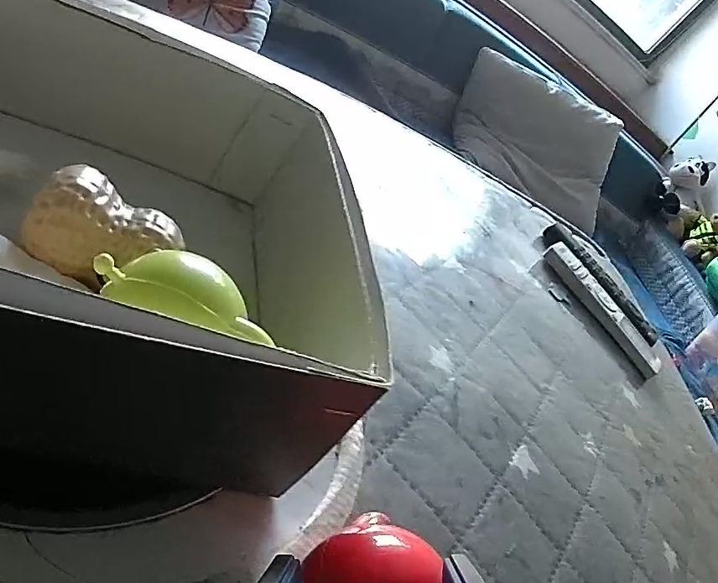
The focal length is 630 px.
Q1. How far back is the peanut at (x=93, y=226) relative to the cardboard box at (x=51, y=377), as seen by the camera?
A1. About 6.1 centimetres.

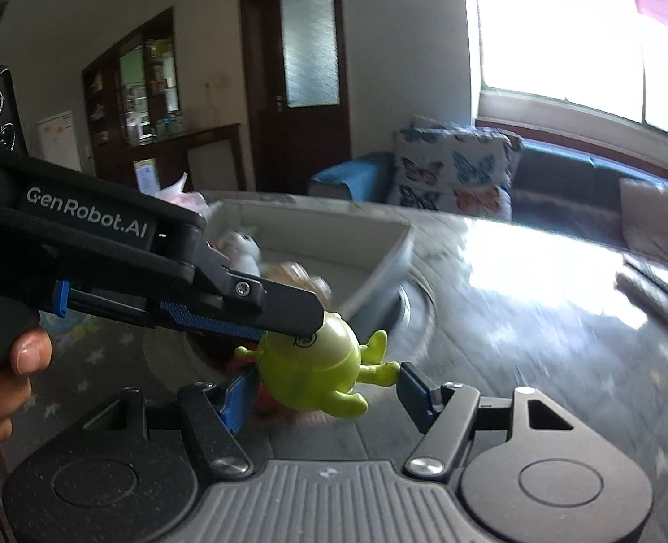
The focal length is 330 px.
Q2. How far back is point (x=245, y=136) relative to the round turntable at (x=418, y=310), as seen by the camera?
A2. About 213.0 centimetres.

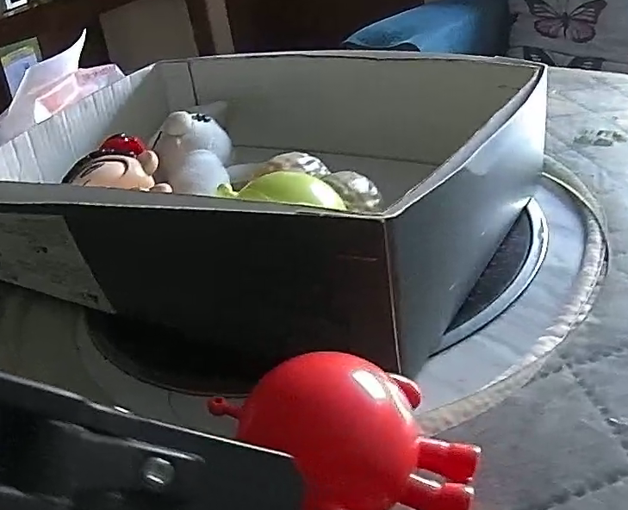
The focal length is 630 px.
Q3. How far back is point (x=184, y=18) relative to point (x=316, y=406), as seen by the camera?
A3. About 248.4 centimetres.

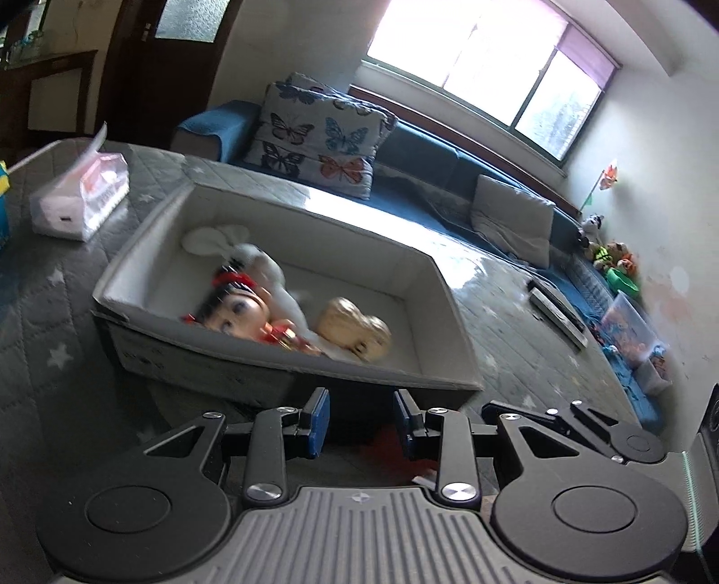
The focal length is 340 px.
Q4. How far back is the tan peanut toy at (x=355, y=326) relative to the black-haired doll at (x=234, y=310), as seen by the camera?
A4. About 6.7 centimetres.

